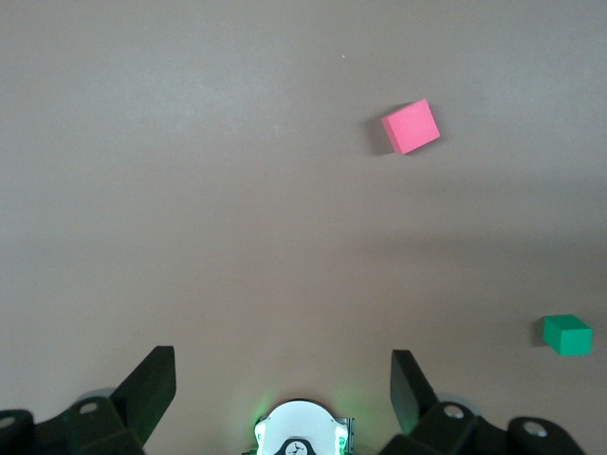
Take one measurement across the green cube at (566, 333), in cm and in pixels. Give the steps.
True size ~ 7.0 cm
Edge pixels: (566, 315), (566, 355)
Size in the image = 355 - 315 = 40 px
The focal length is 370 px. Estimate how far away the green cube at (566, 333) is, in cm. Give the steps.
Distance = focal length * true size / size in the image = 370 * 7.0 / 40 = 64.8 cm
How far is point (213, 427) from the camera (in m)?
0.760
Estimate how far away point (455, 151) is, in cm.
59.4
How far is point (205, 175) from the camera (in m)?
0.626
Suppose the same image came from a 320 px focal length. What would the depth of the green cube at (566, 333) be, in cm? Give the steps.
Distance = focal length * true size / size in the image = 320 * 7.0 / 40 = 56.0 cm
